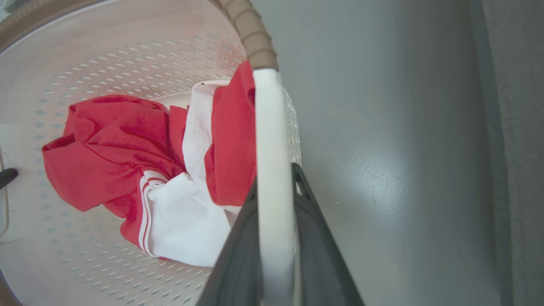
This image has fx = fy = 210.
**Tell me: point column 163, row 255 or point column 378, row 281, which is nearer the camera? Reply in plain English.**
Point column 163, row 255 is closest.

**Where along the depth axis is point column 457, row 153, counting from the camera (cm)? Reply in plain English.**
The depth is 21.7cm.

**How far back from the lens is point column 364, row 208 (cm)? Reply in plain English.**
Looks like 24.7cm.

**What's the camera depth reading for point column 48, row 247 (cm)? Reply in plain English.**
Estimated at 18.4cm.

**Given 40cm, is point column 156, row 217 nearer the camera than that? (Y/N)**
Y

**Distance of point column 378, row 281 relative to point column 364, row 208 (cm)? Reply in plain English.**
Roughly 8.2cm in a straight line.

